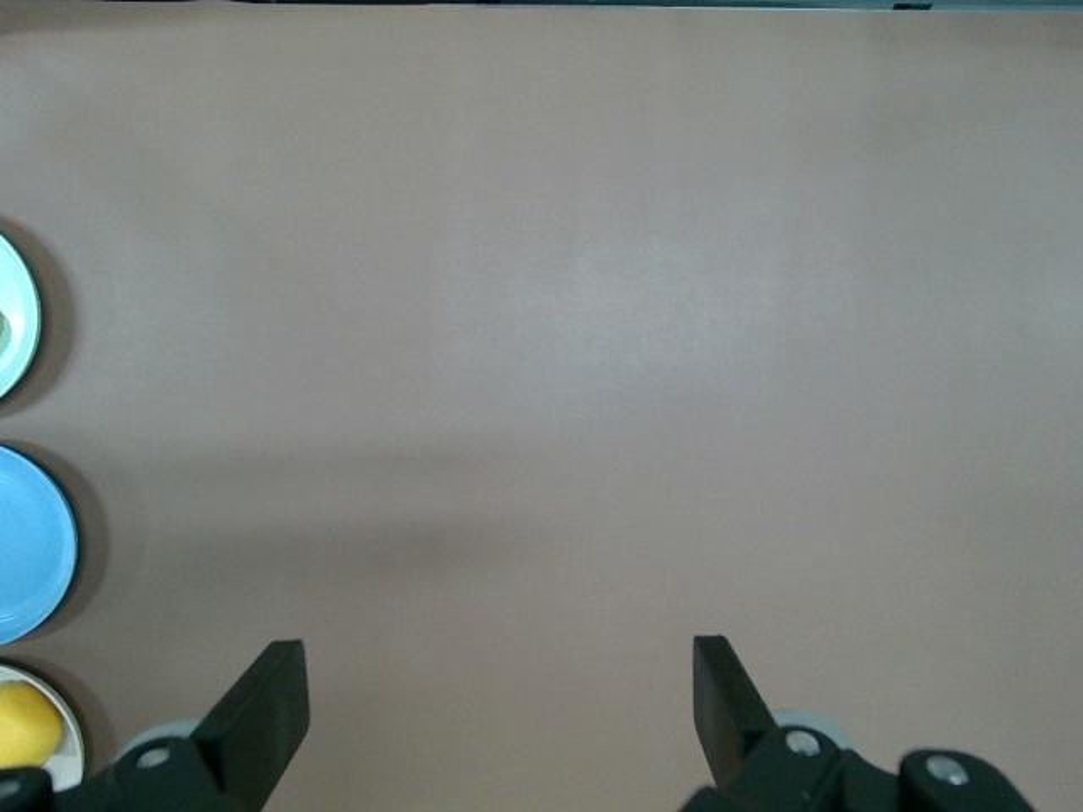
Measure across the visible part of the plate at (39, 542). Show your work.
True size ≈ 14.9 cm
Edge pixels: (38, 467), (38, 625)
Size in the image = 625 − 467 = 158 px
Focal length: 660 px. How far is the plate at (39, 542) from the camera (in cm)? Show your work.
Distance = focal length × true size ÷ size in the image = 660 × 14.9 ÷ 158 = 62.2 cm
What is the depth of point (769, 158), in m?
0.623
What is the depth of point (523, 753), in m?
0.655
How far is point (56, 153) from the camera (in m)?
0.609
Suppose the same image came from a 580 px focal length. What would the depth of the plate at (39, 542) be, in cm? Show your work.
Distance = focal length × true size ÷ size in the image = 580 × 14.9 ÷ 158 = 54.7 cm
